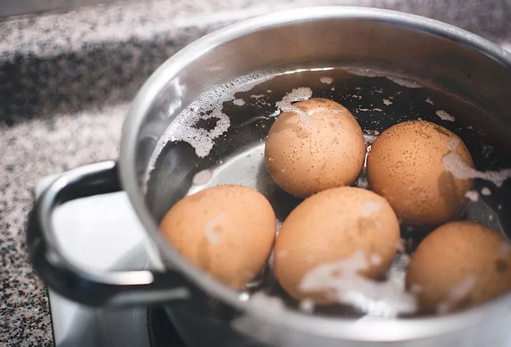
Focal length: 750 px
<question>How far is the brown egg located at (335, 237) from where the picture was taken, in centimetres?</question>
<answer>31.6cm</answer>
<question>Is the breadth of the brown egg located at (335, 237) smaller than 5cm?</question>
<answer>yes</answer>
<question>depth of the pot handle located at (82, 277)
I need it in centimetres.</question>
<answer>27.3cm</answer>
